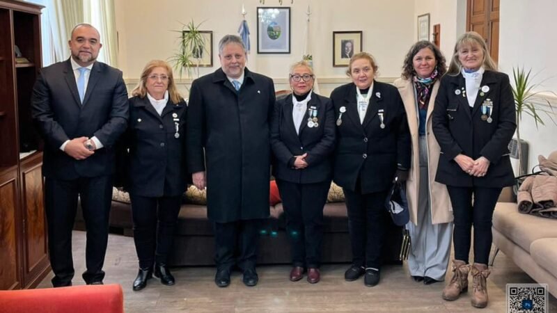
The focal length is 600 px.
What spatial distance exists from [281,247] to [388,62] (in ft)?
19.5

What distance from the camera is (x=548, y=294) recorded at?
3.47m

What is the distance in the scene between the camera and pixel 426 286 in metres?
3.71

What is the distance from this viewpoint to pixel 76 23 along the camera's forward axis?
5707 mm

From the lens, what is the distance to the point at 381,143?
11.5 ft

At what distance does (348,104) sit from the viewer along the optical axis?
3.56 m

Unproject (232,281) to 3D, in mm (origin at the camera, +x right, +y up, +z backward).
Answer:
(-294, -793, -3779)

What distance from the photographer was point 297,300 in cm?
349

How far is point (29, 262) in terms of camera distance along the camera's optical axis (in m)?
3.61

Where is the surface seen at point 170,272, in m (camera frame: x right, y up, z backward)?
(-0.71, -0.76, -3.92)

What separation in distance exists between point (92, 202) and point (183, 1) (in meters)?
6.31

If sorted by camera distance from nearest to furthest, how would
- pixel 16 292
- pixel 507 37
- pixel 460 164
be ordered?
pixel 16 292
pixel 460 164
pixel 507 37

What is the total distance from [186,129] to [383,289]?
5.08 ft

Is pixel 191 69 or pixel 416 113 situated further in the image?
pixel 191 69

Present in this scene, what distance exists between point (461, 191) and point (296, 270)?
1.15 meters

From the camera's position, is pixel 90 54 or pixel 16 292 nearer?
pixel 16 292

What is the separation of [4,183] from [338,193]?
6.97ft

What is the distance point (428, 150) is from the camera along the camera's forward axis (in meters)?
3.51

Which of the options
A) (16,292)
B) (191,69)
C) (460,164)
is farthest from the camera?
(191,69)

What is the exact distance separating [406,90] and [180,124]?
1362mm

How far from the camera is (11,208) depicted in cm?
335

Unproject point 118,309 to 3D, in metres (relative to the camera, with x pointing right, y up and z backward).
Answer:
(-0.56, -0.53, -2.08)
